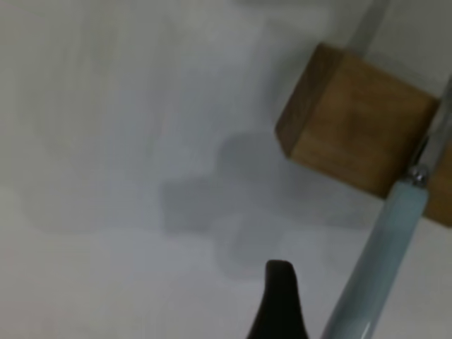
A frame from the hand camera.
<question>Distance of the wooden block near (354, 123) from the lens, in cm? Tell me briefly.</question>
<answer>The depth is 12.3 cm.</answer>
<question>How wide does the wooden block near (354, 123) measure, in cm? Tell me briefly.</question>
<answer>It measures about 4.1 cm.</answer>
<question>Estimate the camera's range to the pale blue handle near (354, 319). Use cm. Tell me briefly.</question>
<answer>I'd say 12.2 cm.</answer>
